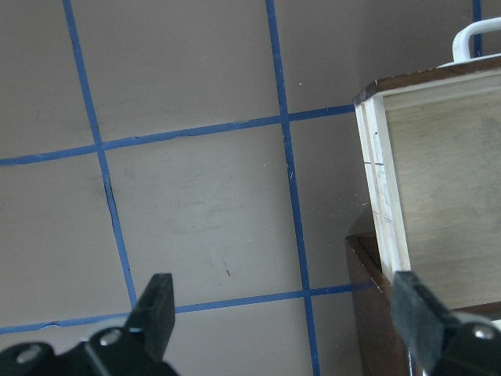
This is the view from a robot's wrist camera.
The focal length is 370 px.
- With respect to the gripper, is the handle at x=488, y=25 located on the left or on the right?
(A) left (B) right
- (B)
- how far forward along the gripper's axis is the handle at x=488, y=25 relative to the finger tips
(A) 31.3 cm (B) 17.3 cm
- (B)
